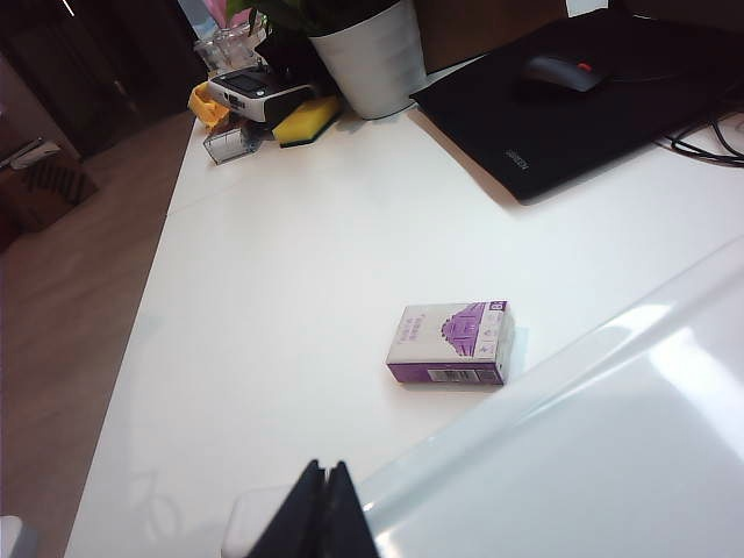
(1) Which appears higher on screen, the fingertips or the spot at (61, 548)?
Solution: the fingertips
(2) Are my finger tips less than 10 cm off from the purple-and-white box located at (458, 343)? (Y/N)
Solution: N
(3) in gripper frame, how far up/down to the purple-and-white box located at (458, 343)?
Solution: 12.9 cm down
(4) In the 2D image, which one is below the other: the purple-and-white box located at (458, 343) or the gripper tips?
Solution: the gripper tips
